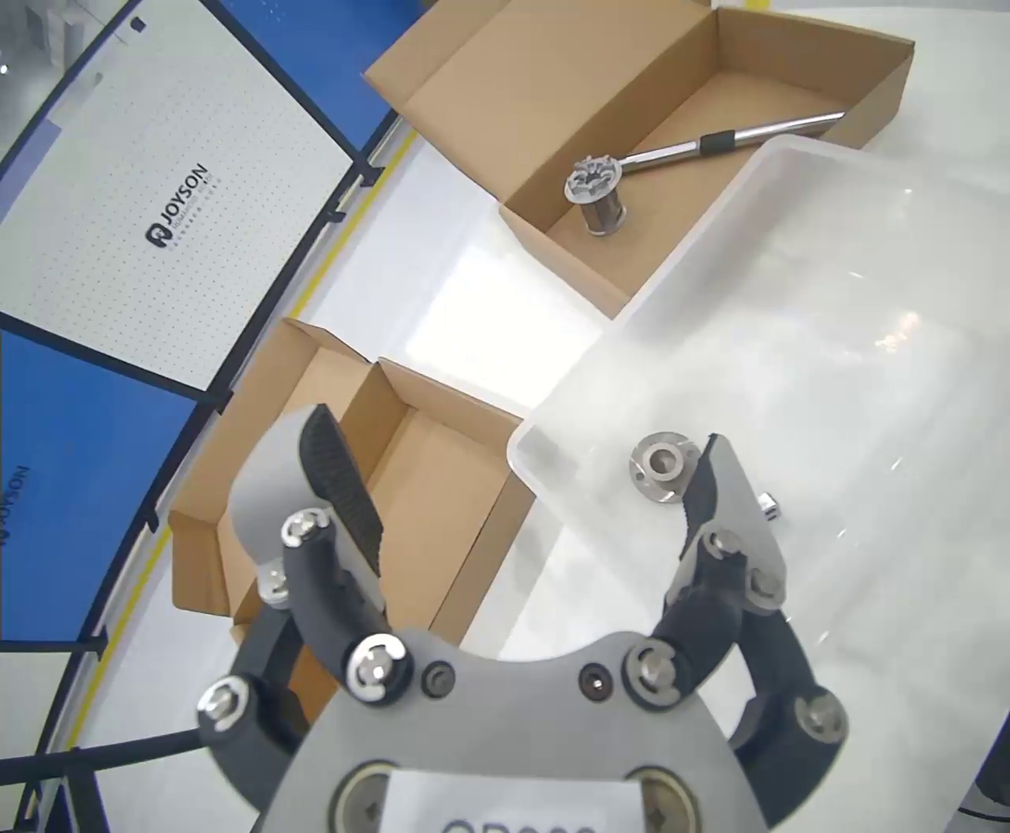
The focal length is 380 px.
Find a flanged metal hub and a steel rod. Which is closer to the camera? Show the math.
Flanged metal hub: at (661, 464), depth ~ 29.1 cm
Steel rod: at (732, 143), depth ~ 34.7 cm
Comparison: 29.1 < 34.7
Closer: flanged metal hub
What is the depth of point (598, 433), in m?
0.327
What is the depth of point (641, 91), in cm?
37.8
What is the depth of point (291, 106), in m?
1.584
